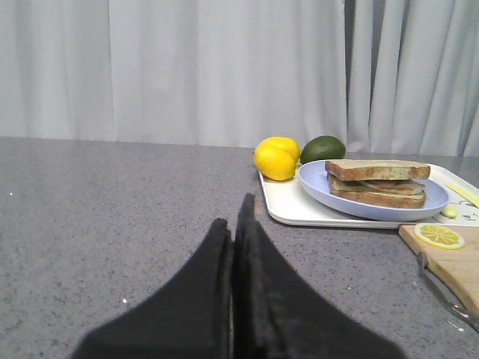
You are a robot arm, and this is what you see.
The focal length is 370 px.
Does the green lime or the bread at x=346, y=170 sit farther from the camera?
the green lime

